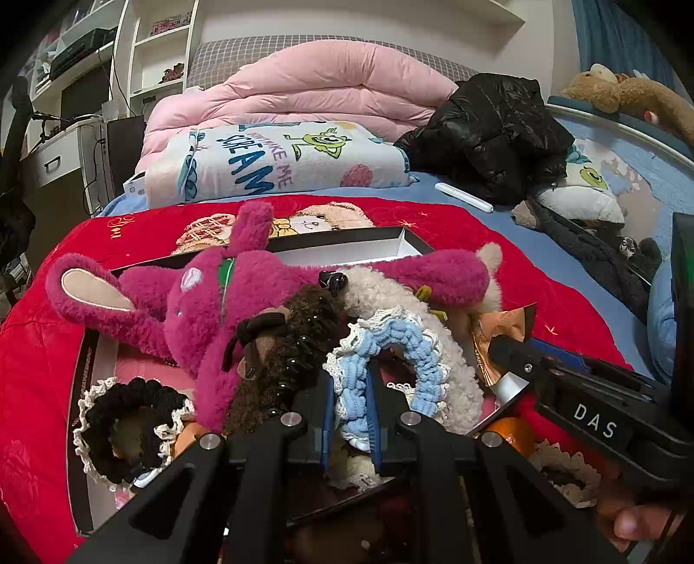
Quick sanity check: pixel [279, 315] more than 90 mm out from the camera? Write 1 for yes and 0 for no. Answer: 1
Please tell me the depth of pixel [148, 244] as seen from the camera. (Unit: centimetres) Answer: It's roughly 27.7 cm from the lens.
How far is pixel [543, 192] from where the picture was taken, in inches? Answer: Roughly 24.4 in from the viewpoint.
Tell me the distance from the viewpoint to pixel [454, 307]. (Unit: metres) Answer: Roughly 0.150 m from the viewpoint.
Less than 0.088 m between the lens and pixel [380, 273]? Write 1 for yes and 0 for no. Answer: 0
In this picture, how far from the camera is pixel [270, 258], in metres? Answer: I'd say 0.158 m.
